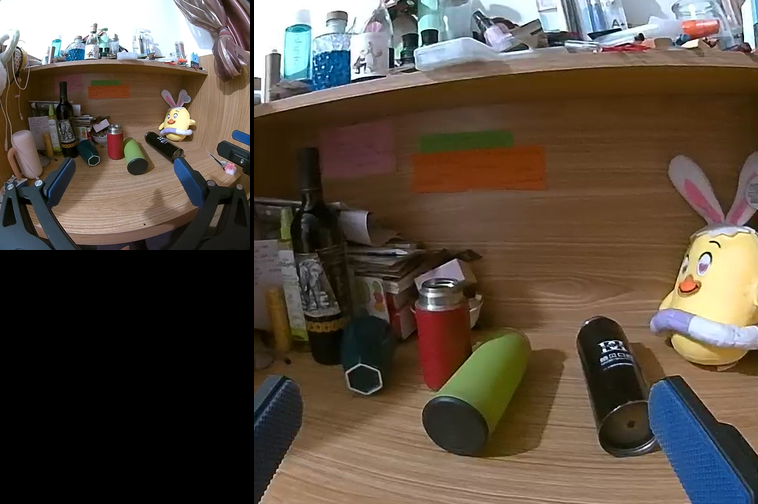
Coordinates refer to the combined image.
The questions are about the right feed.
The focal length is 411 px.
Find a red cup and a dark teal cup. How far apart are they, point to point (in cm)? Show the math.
Red cup: pixel (443, 333), depth: about 44.0 cm
Dark teal cup: pixel (366, 356), depth: about 45.4 cm
Offset in the image plane: about 9.6 cm
Depth offset = 45.4 - 44.0 = 1.4 cm
Straight-line distance = sqrt(offset in the image plane^2 + depth offset^2) = sqrt(9.6^2 + 1.4^2) = 9.7 cm
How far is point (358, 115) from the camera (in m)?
0.564
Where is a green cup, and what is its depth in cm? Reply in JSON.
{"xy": [479, 391], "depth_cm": 36.2}
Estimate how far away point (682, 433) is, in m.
0.087
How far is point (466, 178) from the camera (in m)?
0.614
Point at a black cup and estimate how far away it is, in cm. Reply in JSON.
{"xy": [613, 386], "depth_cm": 34.8}
